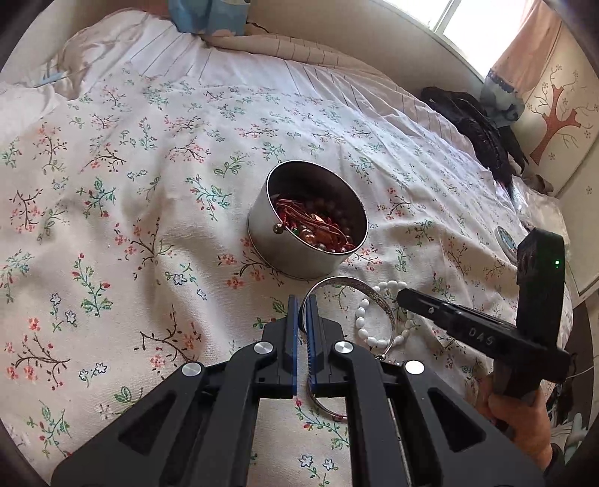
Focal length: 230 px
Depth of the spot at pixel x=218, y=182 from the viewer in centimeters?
21.1 cm.
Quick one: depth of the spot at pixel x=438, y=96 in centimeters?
76.2 cm.
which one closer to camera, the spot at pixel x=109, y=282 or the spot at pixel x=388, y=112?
The spot at pixel x=109, y=282.
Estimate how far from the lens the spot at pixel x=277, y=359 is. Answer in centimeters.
7.3 cm.
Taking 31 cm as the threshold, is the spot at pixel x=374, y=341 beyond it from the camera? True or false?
False.
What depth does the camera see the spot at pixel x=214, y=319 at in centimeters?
13.4 cm.
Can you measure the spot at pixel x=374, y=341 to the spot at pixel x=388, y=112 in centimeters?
63.8 cm.
